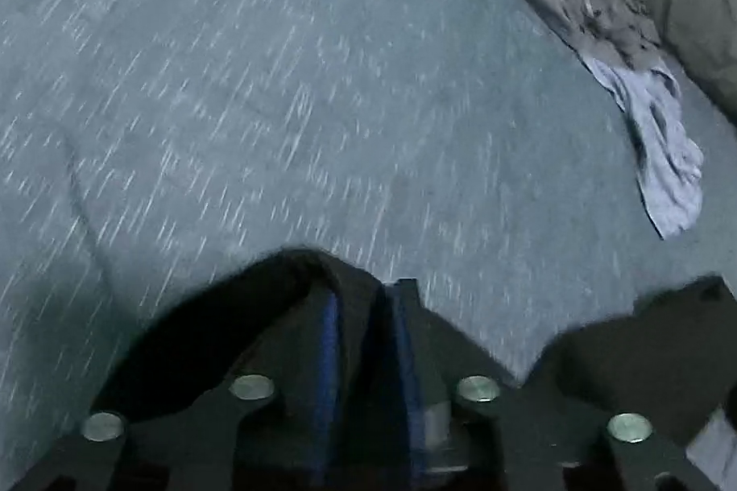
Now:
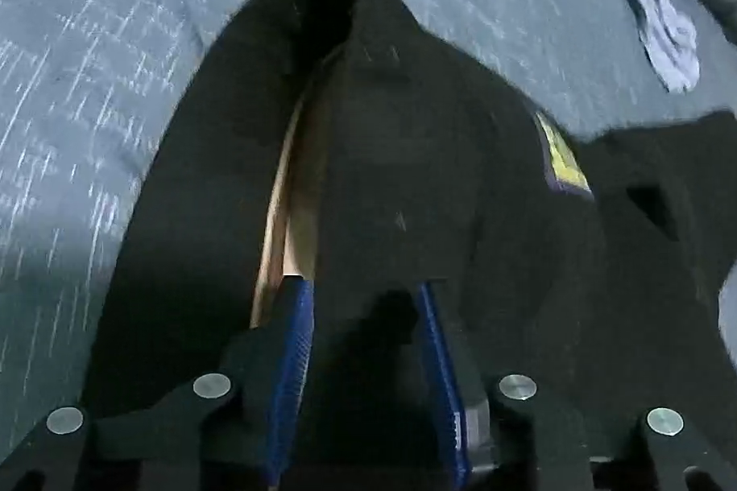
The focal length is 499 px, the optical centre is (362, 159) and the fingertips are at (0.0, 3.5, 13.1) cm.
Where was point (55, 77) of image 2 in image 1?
out of view
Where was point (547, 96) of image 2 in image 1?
[503, 309]
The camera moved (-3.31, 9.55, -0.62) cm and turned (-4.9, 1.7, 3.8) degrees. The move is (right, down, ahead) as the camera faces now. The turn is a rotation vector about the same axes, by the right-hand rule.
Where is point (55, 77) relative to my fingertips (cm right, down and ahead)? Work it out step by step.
Match in image 1: out of view, so can't triangulate
Depth by eye ~ 13.7 cm
Right of the camera ~ -9.9 cm
Down from the camera ~ -2.6 cm
From the fingertips = (right, down, depth) - fingertips = (-9.9, -2.6, 13.7) - (0.0, 3.5, 13.1) = (-9.9, -6.1, 0.6) cm
Between the fingers? no
